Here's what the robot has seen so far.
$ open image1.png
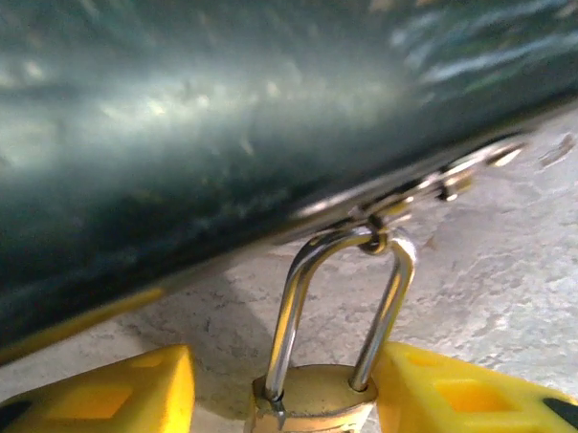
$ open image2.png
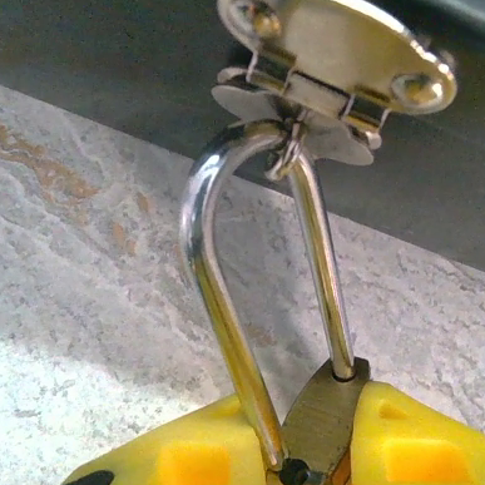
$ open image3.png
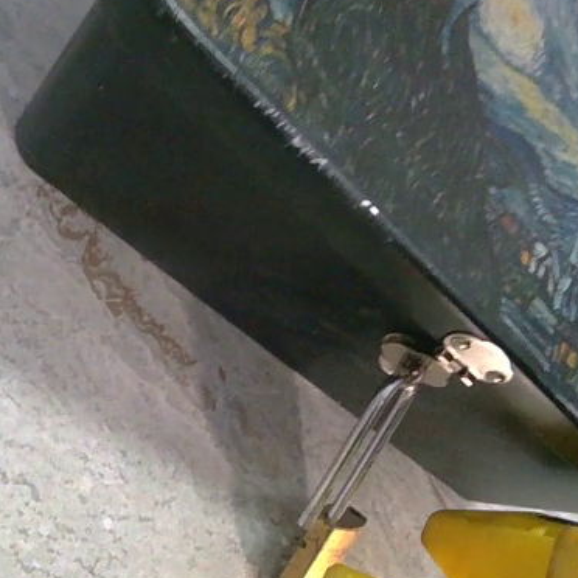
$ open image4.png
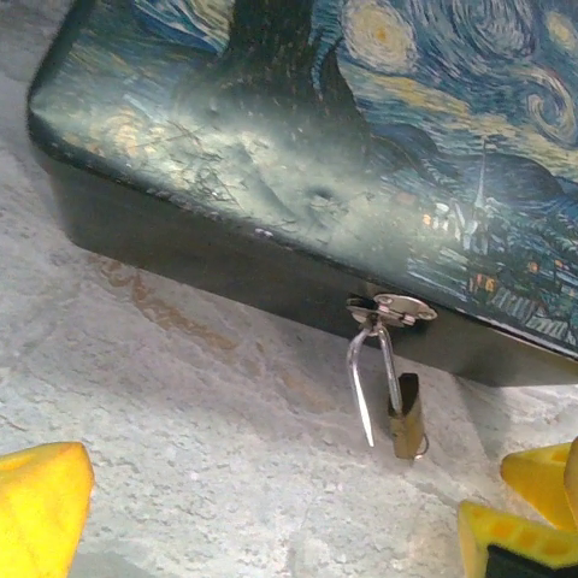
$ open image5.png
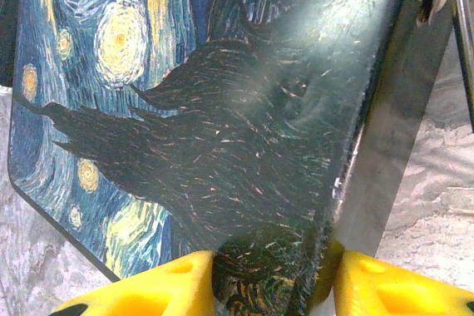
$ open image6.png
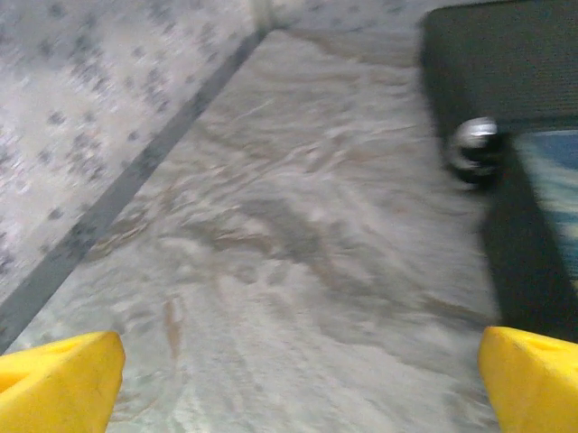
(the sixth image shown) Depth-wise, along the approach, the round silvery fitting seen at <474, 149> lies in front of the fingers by 18 cm.
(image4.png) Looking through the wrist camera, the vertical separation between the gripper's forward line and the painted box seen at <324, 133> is 5 cm up.
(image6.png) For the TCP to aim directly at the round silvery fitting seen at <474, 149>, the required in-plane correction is 12 cm right and 1 cm up.
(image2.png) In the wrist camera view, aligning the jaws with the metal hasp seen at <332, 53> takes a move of 0 cm right and 7 cm up.
